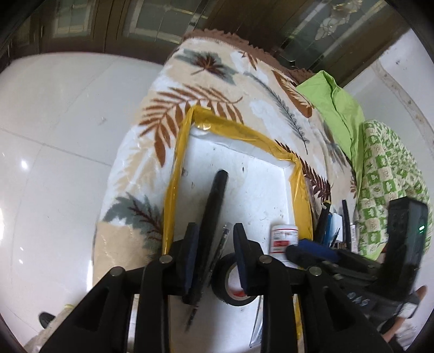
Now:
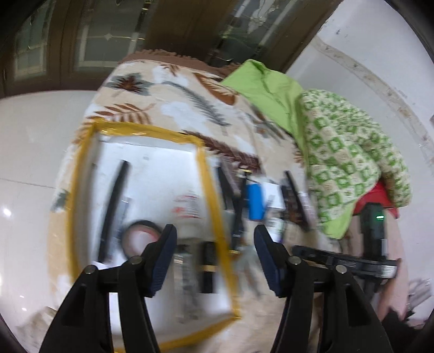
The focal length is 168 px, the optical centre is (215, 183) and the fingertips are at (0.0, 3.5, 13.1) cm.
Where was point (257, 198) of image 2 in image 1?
[330, 230]
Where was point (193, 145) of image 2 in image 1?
[290, 163]
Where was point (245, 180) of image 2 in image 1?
[325, 212]
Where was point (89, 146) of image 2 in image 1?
[185, 144]
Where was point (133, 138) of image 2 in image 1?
[234, 142]
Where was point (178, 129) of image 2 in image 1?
[270, 137]
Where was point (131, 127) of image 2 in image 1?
[236, 128]
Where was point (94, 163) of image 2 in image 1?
[183, 167]
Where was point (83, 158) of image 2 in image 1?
[181, 163]
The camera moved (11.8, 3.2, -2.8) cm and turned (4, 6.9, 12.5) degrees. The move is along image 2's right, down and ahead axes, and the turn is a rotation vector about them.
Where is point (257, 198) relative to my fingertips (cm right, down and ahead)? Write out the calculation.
In image 1: (330, 230)
Lens distortion: too large to triangulate
Depth ~ 29.3 cm
Right of the camera ~ 7.5 cm
Down from the camera ~ 2.6 cm
Offset = (right, down, depth) - fingertips = (7.5, 2.6, 29.3) - (0.0, 3.5, 13.1) = (7.5, -0.9, 16.2) cm
Between the fingers? no
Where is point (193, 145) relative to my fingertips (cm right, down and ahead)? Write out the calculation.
In image 1: (290, 163)
Lens distortion: too large to triangulate
Depth ~ 28.3 cm
Right of the camera ~ -3.9 cm
Down from the camera ~ -6.5 cm
Offset = (right, down, depth) - fingertips = (-3.9, -6.5, 28.3) - (0.0, 3.5, 13.1) = (-3.9, -10.0, 15.2) cm
Between the fingers? no
